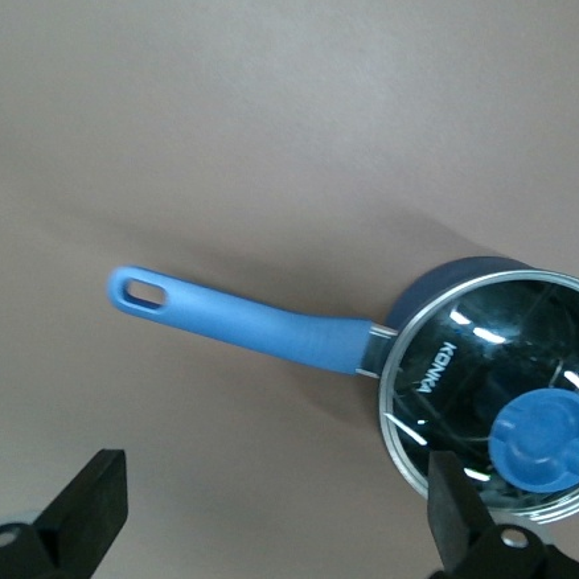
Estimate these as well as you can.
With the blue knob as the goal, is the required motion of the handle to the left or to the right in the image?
right

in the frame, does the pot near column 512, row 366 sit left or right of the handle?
right

